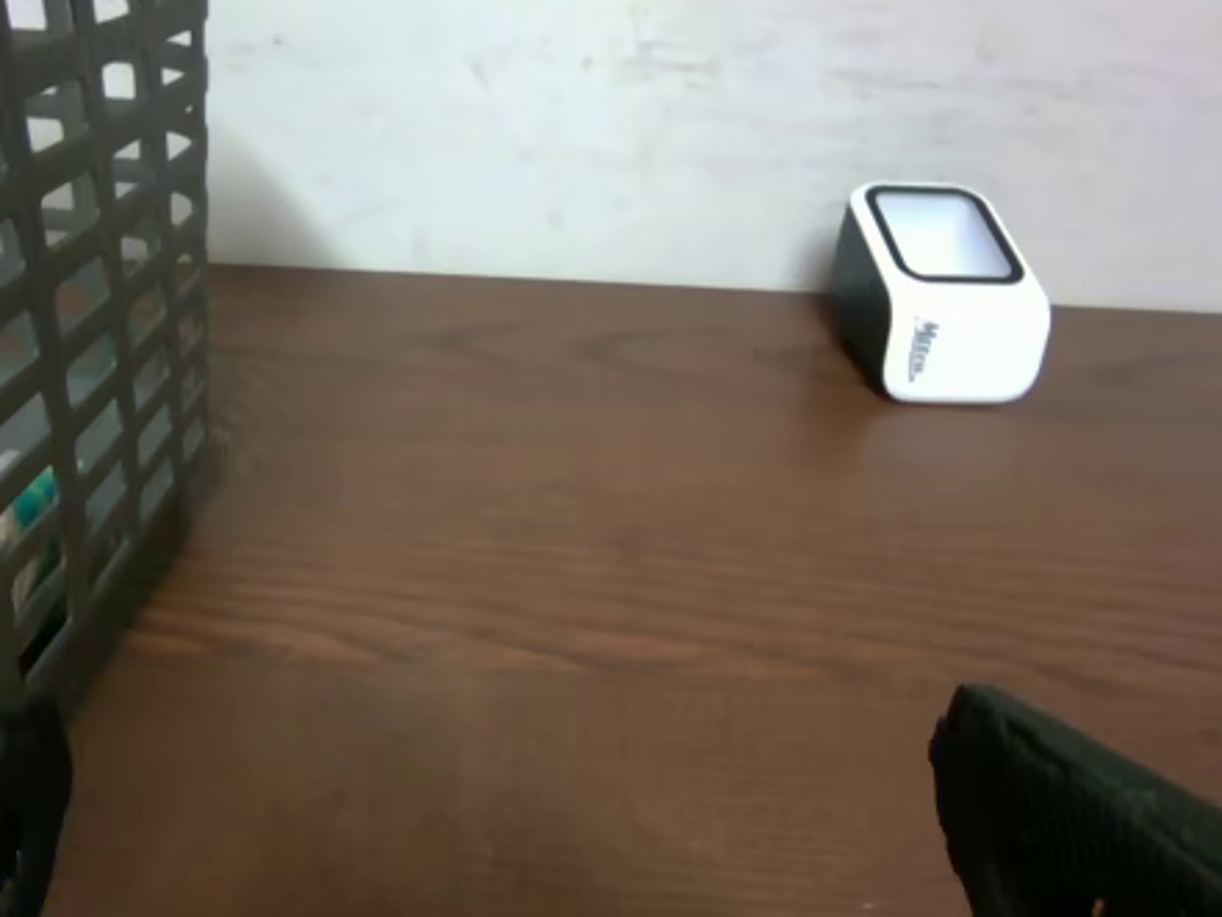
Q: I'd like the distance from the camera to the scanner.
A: 0.465 m.
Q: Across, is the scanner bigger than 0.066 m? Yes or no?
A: Yes.
